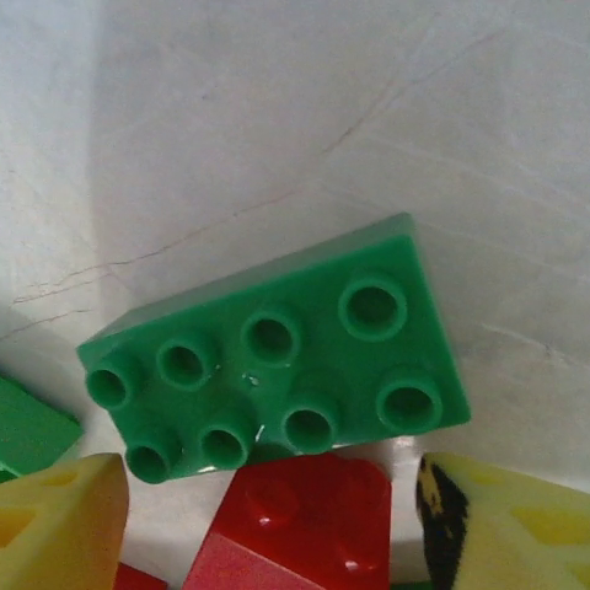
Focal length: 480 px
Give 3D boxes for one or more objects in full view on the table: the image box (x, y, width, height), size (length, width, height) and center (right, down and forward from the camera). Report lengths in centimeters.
green toy brick: [79, 214, 391, 269]; [6.3, 3.1, 2.3]; [-0.6, 1.1, 8.8] cm

